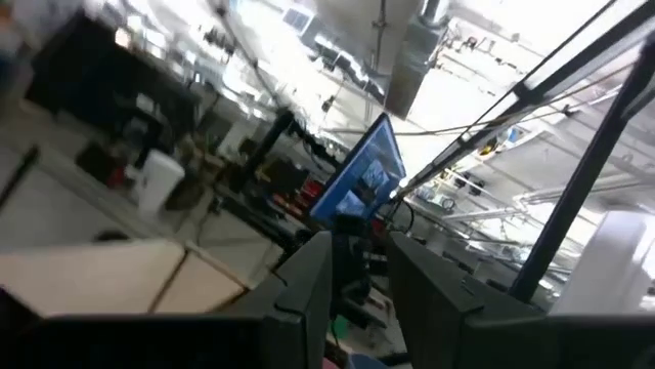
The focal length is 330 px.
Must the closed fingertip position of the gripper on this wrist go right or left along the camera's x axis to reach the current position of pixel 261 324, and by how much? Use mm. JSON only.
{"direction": "left", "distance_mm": 17}

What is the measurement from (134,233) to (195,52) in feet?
8.962

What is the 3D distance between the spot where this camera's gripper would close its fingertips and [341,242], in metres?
0.500

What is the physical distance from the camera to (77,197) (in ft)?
9.935

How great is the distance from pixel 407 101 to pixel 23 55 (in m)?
4.709

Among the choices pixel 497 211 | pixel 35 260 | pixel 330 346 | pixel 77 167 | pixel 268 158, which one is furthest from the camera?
pixel 497 211

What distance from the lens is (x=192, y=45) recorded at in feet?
14.863

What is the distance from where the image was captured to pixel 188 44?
453.4cm

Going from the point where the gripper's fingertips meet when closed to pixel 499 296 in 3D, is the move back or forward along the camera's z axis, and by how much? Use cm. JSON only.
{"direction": "back", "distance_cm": 4.6}

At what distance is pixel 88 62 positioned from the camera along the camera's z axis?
452.3 centimetres

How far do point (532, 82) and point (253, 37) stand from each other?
10.576ft

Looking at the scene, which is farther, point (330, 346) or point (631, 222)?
point (631, 222)

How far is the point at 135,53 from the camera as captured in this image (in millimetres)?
4546

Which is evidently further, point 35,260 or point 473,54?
point 473,54

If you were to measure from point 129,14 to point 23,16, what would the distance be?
1.184 metres

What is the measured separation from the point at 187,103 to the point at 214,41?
89.7cm

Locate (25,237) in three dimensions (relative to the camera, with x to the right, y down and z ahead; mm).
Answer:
(-1895, 307, 2038)

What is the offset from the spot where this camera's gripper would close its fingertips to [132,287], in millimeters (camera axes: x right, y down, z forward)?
(-290, 122, 356)

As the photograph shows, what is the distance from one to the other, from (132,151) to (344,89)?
116.47 inches

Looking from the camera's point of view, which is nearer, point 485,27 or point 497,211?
point 485,27

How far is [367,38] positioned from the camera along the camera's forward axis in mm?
3415

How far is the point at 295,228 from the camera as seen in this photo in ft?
4.346

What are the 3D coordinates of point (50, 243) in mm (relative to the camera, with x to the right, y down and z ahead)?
(-1810, 360, 2122)

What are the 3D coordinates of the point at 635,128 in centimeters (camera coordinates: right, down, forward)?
(250.6, -48.6, 269.9)

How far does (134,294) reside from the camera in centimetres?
45.3

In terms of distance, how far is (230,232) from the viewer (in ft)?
13.211

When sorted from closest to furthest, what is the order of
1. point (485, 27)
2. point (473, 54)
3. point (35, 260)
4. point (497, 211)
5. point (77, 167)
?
point (35, 260), point (485, 27), point (473, 54), point (77, 167), point (497, 211)
